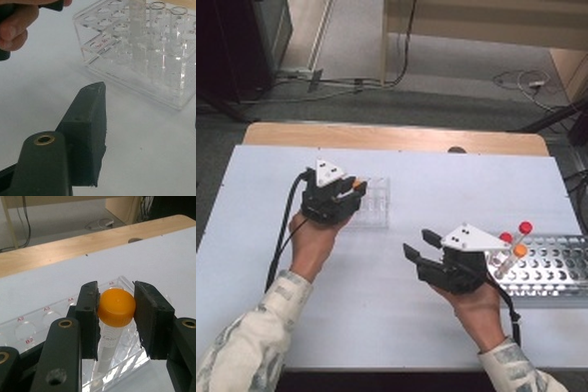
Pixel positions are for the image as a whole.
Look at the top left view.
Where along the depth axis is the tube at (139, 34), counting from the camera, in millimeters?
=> ~237 mm
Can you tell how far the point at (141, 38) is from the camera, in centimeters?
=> ~23.5 cm
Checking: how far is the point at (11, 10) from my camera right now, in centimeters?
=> ~19.8 cm
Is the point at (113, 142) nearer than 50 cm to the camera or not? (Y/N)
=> Y
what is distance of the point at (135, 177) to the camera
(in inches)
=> ~8.1 in
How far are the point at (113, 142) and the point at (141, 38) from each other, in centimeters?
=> ~11.1 cm
